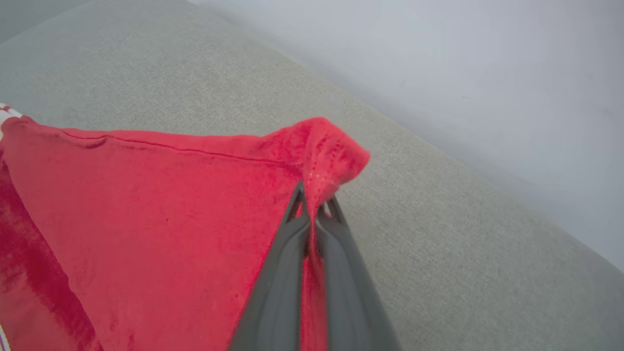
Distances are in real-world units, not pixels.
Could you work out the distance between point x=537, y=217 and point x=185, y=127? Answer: 46.9cm
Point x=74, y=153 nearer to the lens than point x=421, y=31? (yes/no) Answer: Yes
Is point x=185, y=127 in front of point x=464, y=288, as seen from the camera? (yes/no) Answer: No
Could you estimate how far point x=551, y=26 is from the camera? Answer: 28.5cm
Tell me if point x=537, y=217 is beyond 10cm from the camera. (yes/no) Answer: Yes
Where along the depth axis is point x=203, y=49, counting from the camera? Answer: 39.6cm
